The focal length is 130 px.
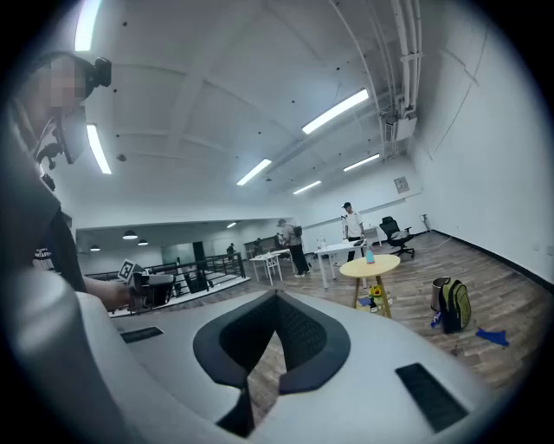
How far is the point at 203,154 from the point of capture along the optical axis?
3591mm

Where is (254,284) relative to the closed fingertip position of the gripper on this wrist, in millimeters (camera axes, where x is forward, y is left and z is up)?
(4143, 642, -2096)

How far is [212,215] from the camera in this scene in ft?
15.22

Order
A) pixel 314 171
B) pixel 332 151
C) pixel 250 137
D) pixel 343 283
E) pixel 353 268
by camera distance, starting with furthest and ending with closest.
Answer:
1. pixel 314 171
2. pixel 332 151
3. pixel 250 137
4. pixel 343 283
5. pixel 353 268

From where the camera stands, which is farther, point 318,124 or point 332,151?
point 332,151

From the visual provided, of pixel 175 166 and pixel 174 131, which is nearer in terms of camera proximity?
pixel 174 131

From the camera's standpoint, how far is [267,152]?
411.7cm

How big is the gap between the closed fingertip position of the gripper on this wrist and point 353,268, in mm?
1531

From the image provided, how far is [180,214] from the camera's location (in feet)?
12.71

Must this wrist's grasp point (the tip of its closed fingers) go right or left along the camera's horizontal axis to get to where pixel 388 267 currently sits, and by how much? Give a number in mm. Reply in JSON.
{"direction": "right", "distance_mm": 1071}

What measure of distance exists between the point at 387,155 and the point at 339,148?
243.9cm

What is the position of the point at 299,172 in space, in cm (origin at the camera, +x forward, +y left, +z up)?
(559.4, -112.5, 219.8)

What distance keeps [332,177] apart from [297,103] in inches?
168.27

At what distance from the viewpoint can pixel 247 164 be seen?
4.54 m

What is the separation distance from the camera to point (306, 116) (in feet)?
9.47

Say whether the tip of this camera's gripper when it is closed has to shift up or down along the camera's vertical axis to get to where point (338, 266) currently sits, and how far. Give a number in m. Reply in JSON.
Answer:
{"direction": "down", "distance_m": 1.432}

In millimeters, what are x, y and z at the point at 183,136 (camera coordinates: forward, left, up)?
(2723, 2381, 2251)

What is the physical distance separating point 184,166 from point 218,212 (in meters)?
2.06

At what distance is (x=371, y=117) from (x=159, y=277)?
517.7 cm

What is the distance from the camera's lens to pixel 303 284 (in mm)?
3252

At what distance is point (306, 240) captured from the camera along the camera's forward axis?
25.749ft

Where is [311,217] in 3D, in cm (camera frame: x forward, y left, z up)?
(748.8, -217.8, 24.8)

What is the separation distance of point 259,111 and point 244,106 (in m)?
0.38

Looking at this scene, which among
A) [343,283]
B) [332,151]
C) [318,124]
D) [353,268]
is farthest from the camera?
[332,151]

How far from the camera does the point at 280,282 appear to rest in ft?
12.84

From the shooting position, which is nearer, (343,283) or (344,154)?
(343,283)

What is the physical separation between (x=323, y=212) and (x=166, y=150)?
23.879 ft
